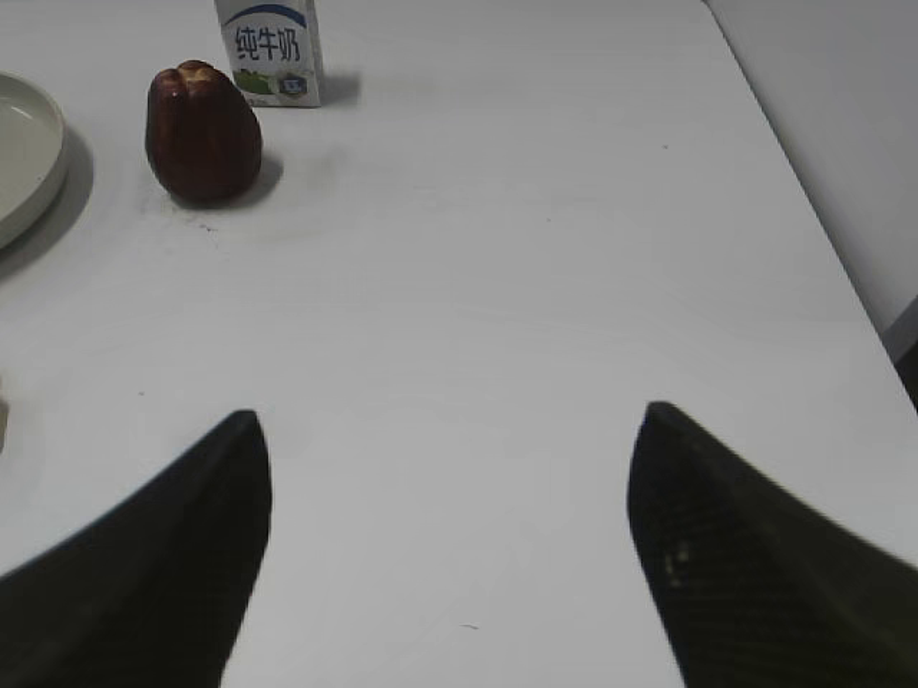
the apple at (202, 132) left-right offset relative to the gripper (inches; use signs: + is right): -5.8
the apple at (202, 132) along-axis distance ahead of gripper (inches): 13.5
